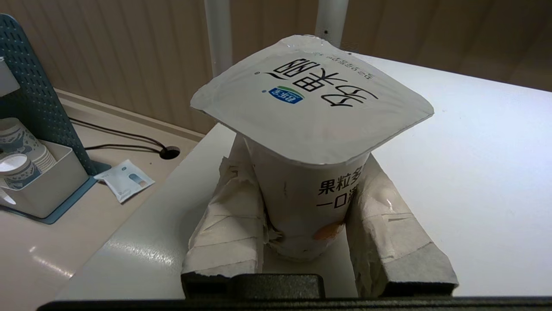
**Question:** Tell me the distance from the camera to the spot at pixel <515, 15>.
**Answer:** around 435 millimetres

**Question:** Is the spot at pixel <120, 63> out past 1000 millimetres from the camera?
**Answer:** no

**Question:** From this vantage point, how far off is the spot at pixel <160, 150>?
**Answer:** around 837 millimetres

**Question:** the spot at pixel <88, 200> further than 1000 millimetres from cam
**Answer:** no

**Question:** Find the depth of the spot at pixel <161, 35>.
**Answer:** around 689 millimetres

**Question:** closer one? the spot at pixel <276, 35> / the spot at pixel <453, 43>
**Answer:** the spot at pixel <453, 43>

